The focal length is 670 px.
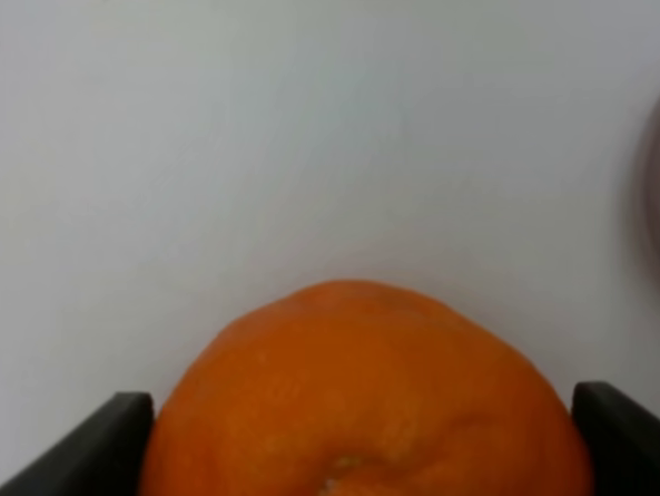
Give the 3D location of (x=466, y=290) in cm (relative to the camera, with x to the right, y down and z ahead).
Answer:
(2.8, 0.9, 13.8)

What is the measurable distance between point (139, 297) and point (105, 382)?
0.77 inches

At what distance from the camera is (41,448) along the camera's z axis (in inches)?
3.82

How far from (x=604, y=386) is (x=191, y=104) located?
9.3 centimetres

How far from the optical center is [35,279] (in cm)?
13.6

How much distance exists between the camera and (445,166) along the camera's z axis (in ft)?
0.443

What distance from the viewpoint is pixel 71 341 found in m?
0.137

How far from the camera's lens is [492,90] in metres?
0.134

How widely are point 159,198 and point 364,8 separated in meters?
0.055

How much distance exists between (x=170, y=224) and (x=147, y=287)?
0.54 inches

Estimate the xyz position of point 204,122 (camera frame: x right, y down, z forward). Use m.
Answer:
(-0.025, -0.025, 0.132)

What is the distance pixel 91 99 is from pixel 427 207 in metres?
0.069

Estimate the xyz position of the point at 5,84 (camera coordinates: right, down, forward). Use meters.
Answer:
(-0.062, -0.031, 0.131)

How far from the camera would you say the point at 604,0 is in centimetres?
13.3

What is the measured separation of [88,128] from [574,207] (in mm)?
98

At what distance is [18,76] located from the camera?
0.430 feet

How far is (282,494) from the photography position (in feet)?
0.270

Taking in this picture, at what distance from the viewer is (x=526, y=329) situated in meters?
0.140

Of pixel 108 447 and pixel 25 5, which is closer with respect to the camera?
pixel 108 447

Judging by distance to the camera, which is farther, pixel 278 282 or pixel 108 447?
pixel 278 282

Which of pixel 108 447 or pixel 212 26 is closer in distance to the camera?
pixel 108 447
